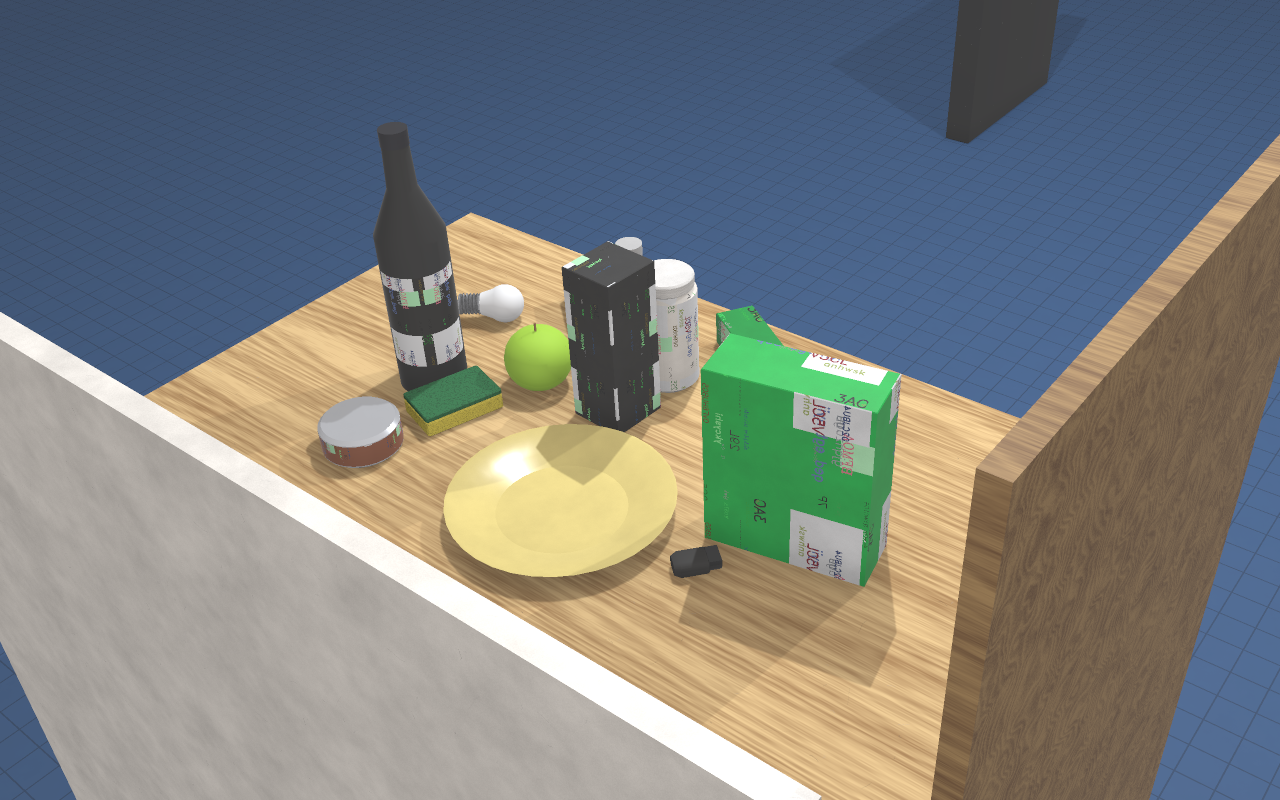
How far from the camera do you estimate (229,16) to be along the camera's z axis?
4295 mm

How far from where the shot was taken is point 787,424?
1.105 m

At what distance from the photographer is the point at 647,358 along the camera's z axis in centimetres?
134.8

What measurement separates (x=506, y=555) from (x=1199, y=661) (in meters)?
1.177

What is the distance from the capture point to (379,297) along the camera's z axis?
1613mm

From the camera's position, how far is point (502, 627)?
2.262ft

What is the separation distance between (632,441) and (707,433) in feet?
0.604

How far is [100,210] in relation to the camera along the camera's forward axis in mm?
3206

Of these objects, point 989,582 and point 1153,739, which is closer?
point 989,582

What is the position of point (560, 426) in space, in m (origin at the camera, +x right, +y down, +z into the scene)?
(-0.082, 0.027, 1.349)

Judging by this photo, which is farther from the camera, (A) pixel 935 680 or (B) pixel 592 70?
(B) pixel 592 70

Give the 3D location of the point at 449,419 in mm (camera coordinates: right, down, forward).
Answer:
(-202, 21, 1380)

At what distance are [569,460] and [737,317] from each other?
276 millimetres

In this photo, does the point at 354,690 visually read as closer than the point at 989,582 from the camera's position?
No

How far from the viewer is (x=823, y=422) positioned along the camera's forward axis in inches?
42.73

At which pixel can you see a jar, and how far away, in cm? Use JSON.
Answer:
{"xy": [676, 325], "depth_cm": 136.5}

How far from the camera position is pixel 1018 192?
3.059 metres

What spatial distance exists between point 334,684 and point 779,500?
17.83 inches

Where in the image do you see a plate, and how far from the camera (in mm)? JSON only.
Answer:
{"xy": [560, 500], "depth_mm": 1279}
